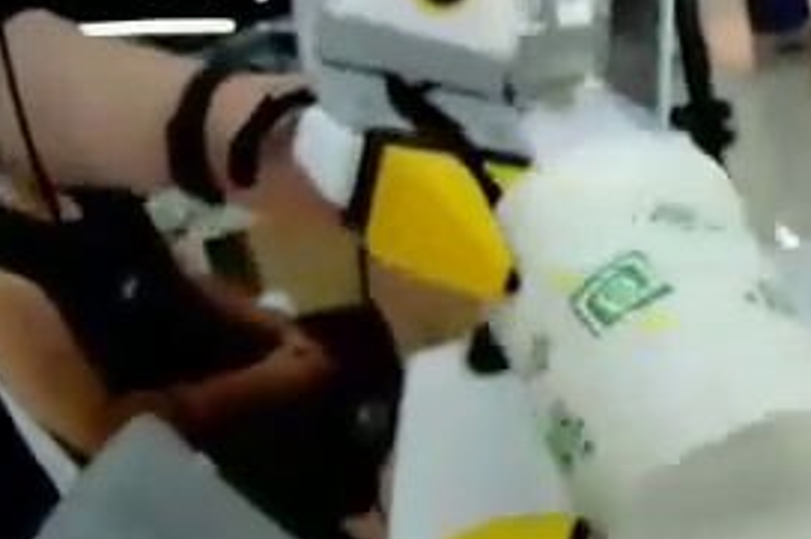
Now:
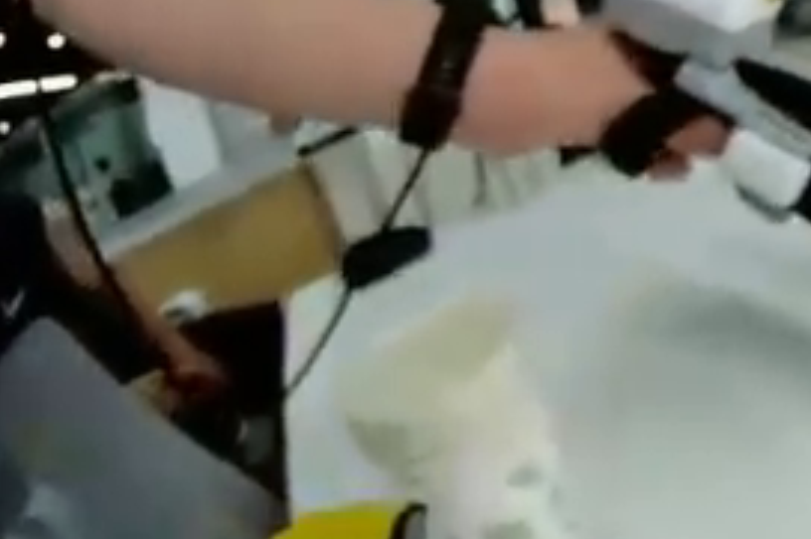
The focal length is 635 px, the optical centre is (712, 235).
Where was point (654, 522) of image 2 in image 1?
out of view
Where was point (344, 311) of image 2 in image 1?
[465, 399]
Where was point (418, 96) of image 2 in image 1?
moved
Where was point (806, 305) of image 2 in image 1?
out of view
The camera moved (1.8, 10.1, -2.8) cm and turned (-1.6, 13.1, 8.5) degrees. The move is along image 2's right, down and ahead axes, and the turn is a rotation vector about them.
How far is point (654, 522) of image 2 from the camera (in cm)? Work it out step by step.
In image 1: out of view, so can't triangulate
Depth by eye ~ 23.3 cm
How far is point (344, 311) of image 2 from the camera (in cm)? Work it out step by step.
In image 1: (465, 399)
Lens distortion: too large to triangulate
Depth by eye ~ 47.7 cm
